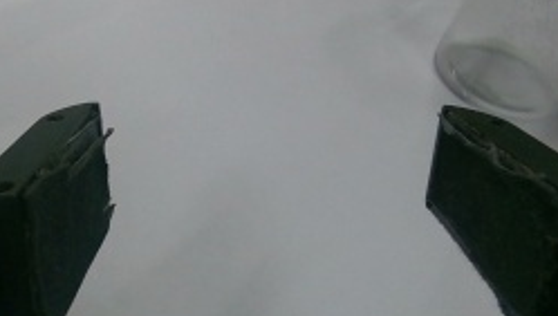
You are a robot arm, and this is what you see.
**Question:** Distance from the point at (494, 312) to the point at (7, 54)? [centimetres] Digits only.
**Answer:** 25.6

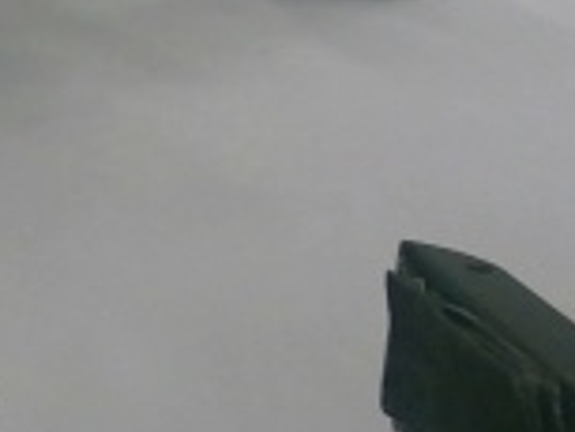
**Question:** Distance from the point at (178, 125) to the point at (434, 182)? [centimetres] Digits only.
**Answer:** 8.2

